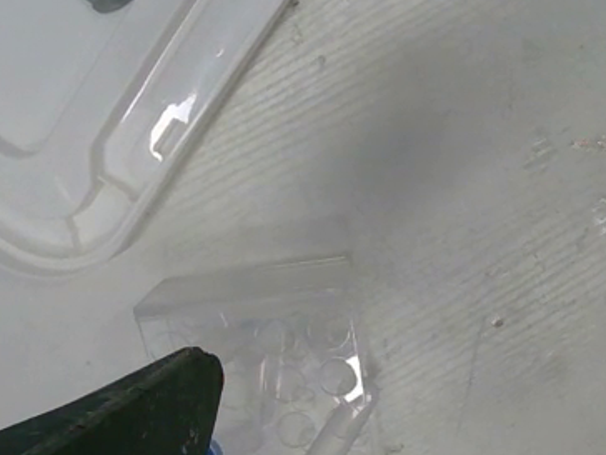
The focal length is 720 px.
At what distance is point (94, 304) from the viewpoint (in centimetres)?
30.6

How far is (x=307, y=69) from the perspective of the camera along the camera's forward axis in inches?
10.85

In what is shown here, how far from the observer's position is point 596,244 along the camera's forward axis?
0.900 ft

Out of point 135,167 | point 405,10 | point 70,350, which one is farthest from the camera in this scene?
point 70,350

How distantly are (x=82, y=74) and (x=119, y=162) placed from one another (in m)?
0.033

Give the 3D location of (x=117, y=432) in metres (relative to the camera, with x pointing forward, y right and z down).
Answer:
(0.112, -0.027, 0.030)

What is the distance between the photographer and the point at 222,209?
0.291m

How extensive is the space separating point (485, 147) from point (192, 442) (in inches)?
6.94

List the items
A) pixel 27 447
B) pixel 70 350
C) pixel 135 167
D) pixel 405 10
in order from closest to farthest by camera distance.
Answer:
pixel 27 447
pixel 405 10
pixel 135 167
pixel 70 350

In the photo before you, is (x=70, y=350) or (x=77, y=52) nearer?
(x=77, y=52)

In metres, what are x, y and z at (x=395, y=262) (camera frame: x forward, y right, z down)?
(0.287, 0.037, 0.014)

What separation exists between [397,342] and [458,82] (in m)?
0.106

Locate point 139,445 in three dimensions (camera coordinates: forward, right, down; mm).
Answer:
(118, -25, 34)

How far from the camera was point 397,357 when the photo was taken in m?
0.295

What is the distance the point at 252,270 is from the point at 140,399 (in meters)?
0.176

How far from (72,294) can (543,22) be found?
21.0 centimetres

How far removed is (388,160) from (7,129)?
0.139 metres

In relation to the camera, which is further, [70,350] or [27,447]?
[70,350]

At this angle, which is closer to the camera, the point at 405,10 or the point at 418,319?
the point at 405,10

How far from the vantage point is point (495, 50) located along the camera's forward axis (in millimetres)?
265

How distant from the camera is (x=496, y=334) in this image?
0.288 m

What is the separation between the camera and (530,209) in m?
0.275

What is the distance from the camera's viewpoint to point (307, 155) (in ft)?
0.927
